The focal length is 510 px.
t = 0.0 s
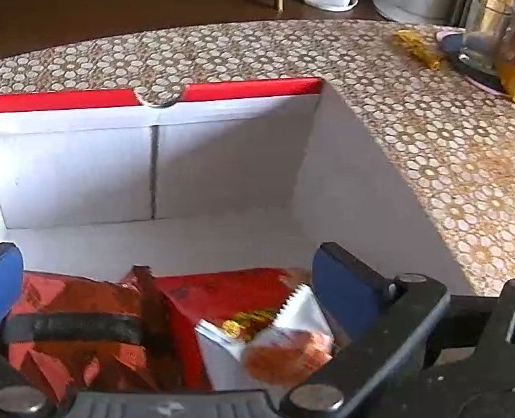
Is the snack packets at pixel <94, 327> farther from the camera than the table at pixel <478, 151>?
no
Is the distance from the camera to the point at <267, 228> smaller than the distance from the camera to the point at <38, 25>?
yes
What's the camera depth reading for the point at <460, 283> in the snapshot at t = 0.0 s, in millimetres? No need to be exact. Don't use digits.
two hundred one millimetres
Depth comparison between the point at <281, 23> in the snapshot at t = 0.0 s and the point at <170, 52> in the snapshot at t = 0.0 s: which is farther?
the point at <281, 23> in the snapshot at t = 0.0 s
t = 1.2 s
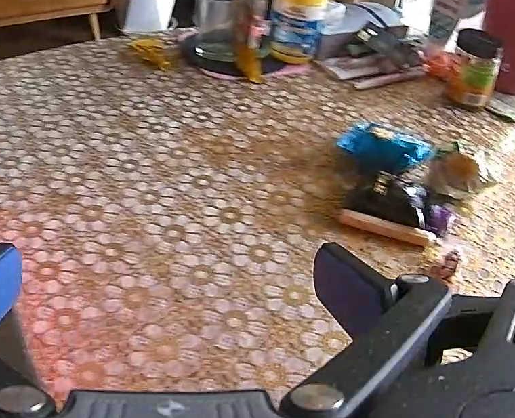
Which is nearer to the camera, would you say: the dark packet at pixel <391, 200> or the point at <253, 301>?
the point at <253, 301>
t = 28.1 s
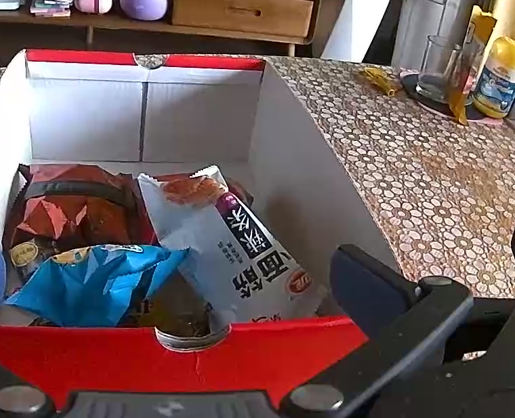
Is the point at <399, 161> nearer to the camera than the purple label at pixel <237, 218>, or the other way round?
the purple label at pixel <237, 218>
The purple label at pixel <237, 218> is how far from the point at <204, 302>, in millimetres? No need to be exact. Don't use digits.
forty-nine millimetres
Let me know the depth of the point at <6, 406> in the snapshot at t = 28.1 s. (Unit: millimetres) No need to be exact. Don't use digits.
fifty-eight millimetres
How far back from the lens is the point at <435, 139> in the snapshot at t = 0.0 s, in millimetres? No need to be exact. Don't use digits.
four hundred fifty millimetres
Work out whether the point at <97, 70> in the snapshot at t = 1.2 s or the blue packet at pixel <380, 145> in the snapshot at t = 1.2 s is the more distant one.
the point at <97, 70> in the snapshot at t = 1.2 s
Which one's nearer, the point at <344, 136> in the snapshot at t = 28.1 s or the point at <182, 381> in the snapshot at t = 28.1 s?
the point at <182, 381> in the snapshot at t = 28.1 s
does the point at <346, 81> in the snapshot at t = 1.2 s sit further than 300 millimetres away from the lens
yes
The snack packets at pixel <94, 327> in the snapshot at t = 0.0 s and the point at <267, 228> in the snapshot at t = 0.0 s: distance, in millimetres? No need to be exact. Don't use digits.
one hundred fifty-one millimetres
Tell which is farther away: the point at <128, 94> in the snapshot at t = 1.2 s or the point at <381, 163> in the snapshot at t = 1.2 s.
the point at <128, 94> in the snapshot at t = 1.2 s
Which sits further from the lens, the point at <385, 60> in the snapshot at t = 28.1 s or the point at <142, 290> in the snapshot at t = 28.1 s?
the point at <385, 60> in the snapshot at t = 28.1 s
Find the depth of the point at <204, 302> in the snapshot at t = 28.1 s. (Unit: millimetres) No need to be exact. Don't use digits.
two hundred seventy-four millimetres
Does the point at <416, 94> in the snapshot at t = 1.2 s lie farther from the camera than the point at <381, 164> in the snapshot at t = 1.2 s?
yes
